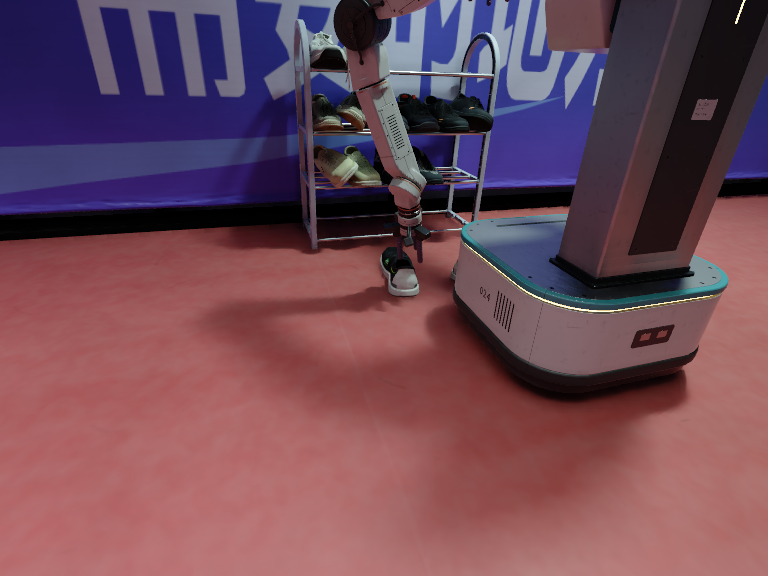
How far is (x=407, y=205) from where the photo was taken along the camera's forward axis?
3.727 feet

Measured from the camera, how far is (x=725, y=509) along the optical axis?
0.69m

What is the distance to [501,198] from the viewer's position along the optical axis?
2235mm

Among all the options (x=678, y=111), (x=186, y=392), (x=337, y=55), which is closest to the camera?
(x=678, y=111)

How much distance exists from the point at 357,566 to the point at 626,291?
677mm

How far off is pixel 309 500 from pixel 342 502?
54 millimetres

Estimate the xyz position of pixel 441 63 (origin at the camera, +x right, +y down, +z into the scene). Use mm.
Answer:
(235, -917, 1706)

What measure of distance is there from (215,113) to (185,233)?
19.13 inches

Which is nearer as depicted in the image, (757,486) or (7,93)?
(757,486)

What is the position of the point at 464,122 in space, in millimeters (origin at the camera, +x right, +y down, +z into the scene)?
(286, -589, 1485)

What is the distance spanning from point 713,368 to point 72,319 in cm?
165.6

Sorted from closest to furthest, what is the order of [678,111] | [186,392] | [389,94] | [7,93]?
[678,111] → [186,392] → [389,94] → [7,93]

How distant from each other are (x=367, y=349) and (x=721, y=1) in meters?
0.91

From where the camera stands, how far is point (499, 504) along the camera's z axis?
68.7 centimetres

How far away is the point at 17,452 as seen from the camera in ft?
2.43

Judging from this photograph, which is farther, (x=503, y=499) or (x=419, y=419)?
(x=419, y=419)

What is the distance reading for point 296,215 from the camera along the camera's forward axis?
185.9 centimetres

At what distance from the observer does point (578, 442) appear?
2.654ft

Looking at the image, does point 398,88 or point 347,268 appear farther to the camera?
point 398,88

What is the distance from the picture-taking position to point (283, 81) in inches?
62.18

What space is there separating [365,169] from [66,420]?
3.745ft

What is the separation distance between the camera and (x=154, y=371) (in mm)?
946

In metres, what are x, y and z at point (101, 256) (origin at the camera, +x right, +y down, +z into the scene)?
(-0.998, -0.111, 1.475)
